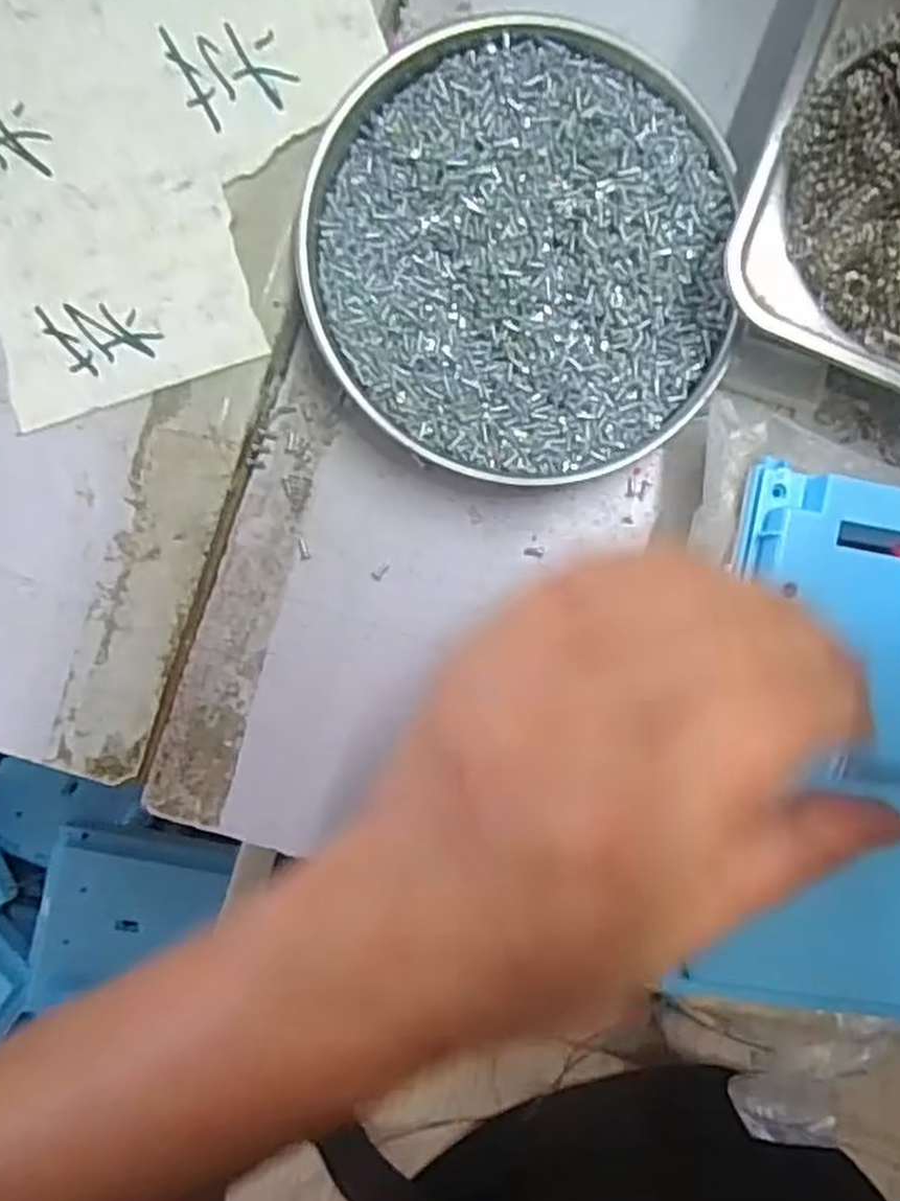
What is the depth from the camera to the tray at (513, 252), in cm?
26.3
